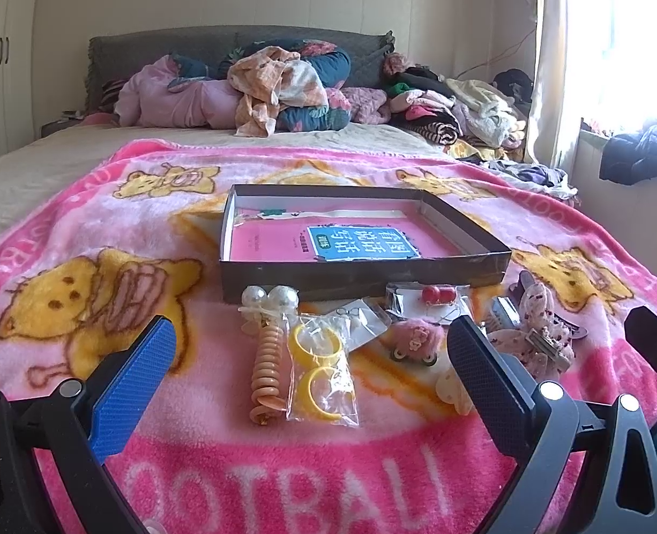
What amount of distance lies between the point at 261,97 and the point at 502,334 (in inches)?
48.88

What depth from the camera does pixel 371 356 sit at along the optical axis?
0.248 m

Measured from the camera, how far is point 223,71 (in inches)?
58.76

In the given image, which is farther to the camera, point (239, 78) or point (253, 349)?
point (239, 78)

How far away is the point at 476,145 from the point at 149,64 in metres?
2.119

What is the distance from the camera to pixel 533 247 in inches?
17.30

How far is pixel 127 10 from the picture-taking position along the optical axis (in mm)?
1513

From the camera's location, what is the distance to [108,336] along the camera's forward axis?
22.2 cm

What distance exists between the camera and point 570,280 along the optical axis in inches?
13.68

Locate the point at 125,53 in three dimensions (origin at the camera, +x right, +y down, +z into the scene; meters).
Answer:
(-1.360, -1.396, 1.551)

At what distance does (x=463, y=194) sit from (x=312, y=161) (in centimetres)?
34.2

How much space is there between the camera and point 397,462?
0.172 metres

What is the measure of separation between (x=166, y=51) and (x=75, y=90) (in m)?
0.913

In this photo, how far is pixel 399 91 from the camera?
1708 mm

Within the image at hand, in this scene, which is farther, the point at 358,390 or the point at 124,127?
the point at 124,127

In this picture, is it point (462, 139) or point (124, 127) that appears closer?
point (124, 127)

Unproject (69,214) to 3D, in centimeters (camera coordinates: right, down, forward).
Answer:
(-36.8, -6.4, 36.2)

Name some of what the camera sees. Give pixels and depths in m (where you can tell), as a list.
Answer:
- pink teddy blanket (310, 494): 0.152 m
- card (436, 296): 0.283 m
- pink fuzzy clip (415, 336): 0.236 m
- orange spiral tie (267, 373)
- sheer bow clip (532, 336): 0.219 m
- shallow dark box (364, 273): 0.285 m
